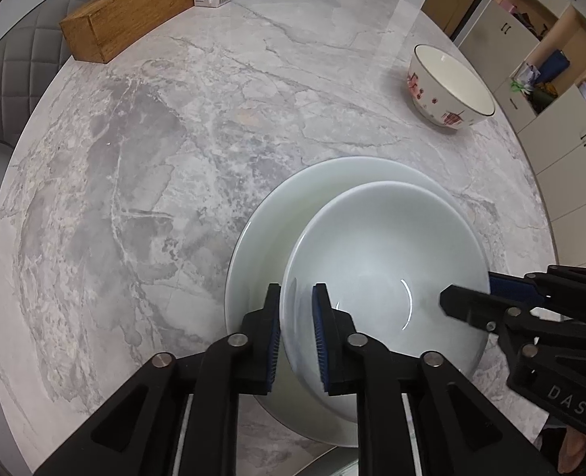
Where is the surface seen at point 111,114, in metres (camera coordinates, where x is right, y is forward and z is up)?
(-0.185, 0.179, 0.123)

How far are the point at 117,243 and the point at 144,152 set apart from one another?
7.9 centimetres

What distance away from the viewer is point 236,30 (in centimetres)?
23.7

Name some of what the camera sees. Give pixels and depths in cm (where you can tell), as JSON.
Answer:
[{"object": "tissue box", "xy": [118, 15]}, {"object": "table", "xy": [163, 164], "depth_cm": 17.3}, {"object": "white plate", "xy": [263, 221], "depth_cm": 11.9}, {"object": "shallow bowl", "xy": [384, 269], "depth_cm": 14.5}]

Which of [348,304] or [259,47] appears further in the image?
[259,47]

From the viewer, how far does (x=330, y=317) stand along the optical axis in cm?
8.8

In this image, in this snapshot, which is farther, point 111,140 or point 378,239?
point 111,140

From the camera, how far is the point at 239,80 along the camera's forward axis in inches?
8.17

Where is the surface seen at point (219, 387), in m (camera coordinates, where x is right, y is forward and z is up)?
(-0.020, 0.056, -0.040)

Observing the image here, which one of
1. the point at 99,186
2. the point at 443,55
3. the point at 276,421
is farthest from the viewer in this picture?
the point at 443,55

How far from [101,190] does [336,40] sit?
32.9 cm

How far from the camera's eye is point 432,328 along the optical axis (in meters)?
0.133

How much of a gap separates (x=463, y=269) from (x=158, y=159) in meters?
0.234

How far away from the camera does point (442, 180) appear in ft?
0.681

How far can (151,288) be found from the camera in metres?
0.148

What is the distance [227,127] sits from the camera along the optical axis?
0.621 ft

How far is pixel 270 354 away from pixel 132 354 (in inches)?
4.99

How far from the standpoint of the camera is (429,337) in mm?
132
